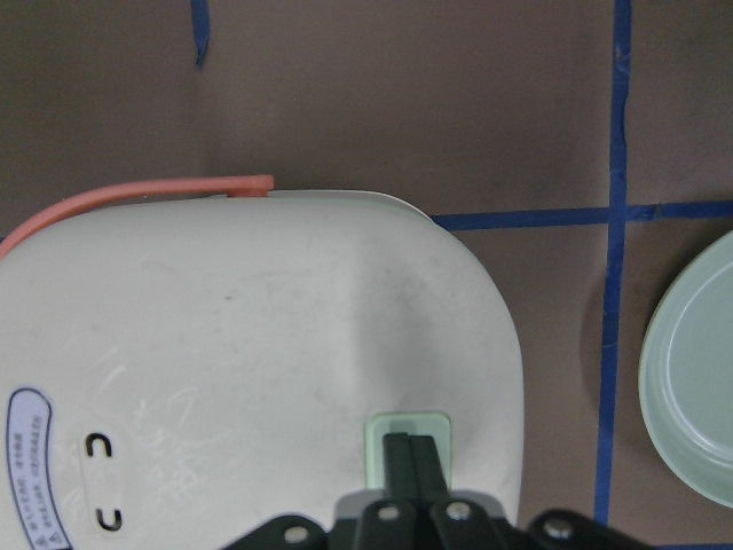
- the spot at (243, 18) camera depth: 305mm
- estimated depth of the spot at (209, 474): 158mm
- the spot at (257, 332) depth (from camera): 151mm
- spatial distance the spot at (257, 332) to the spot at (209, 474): 47mm
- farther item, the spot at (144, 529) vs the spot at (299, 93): the spot at (299, 93)
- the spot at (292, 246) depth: 151mm
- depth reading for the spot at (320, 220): 156mm
